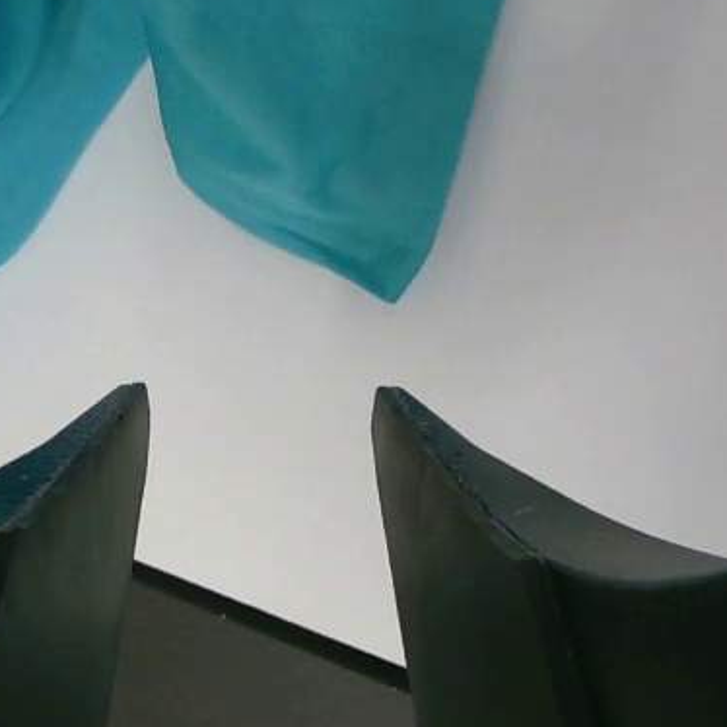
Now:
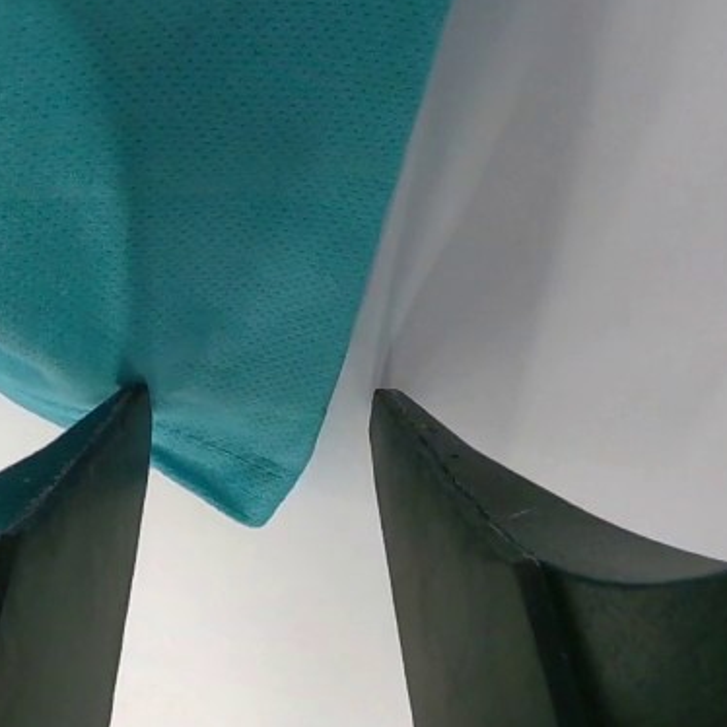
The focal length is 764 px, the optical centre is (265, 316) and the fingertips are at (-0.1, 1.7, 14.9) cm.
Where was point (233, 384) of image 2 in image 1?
[386, 180]
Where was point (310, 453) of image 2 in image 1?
[433, 237]
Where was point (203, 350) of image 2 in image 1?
[373, 148]
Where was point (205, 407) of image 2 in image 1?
[362, 205]
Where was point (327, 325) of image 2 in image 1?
[448, 132]
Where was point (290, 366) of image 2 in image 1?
[423, 163]
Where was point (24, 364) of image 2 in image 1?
[265, 155]
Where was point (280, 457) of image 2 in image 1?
[411, 243]
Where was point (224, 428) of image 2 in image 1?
[373, 223]
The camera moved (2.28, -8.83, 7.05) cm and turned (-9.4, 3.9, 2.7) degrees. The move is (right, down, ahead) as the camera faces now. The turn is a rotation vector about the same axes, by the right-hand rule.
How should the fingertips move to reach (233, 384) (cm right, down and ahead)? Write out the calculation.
Same point in image 1: (386, 180)
Lens distortion: small
With the camera's turn undone = (386, 180) rotated by (9.4, -3.9, -2.7) degrees = (327, 43)
Parallax in y = 43 − 384 = -341 px
Pixels from centre = 43 − 316 = -273 px
Depth = (focal length × move down − pixels from centre × move ahead) ÷ parallax = (764 × (-8.83) − (-273) × 7.05) ÷ (-341) = (-6746.12 − (-1924.65)) ÷ (-341) = -4821.47 ÷ (-341) = 14.1 cm
Right of the camera = (x − centre x) × depth ÷ focal length = (233 − 265) × 14.1 ÷ 764 = -0.6 cm
Down from the camera = (y − centre y) × depth ÷ focal length = (384 − 316) × 14.1 ÷ 764 = 1.3 cm
Offset = (right, down, depth) − fingertips = (-0.6, 1.3, 14.1) − (-0.1, 1.7, 14.9) = (-0.5, -0.4, -0.8) cm
Between the fingers? yes
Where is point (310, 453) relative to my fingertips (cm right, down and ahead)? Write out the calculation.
Same point in image 1: (433, 237)
Lens distortion: small
With the camera's turn undone = (433, 237) rotated by (9.4, -3.9, -2.7) degrees = (377, 102)
Parallax in y = 102 − 453 = -351 px
Pixels from centre = 102 − 316 = -214 px
Depth = (focal length × move down − pixels from centre × move ahead) ÷ parallax = (764 × (-8.83) − (-214) × 7.05) ÷ (-351) = (-6746.12 − (-1508.7)) ÷ (-351) = -5237.42 ÷ (-351) = 14.9 cm
Right of the camera = (x − centre x) × depth ÷ focal length = (310 − 265) × 14.9 ÷ 764 = 0.9 cm
Down from the camera = (y − centre y) × depth ÷ focal length = (453 − 316) × 14.9 ÷ 764 = 2.7 cm
Offset = (right, down, depth) − fingertips = (0.9, 2.7, 14.9) − (-0.1, 1.7, 14.9) = (1.0, 1.0, 0.0) cm
Between the fingers? yes
